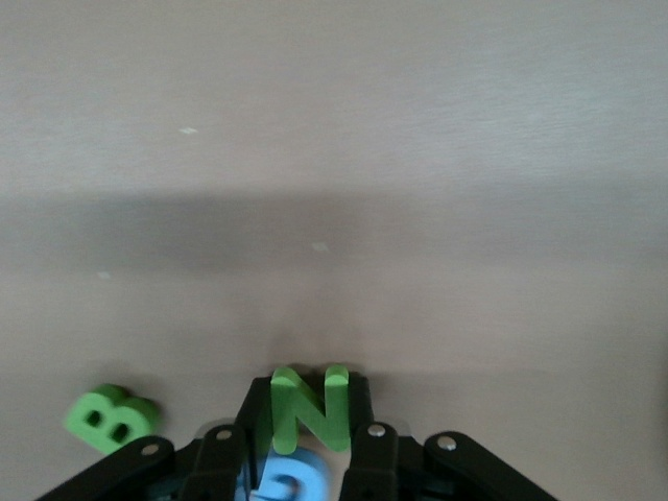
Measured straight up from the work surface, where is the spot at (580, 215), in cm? 0.0 cm
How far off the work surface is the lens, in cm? 15.0 cm
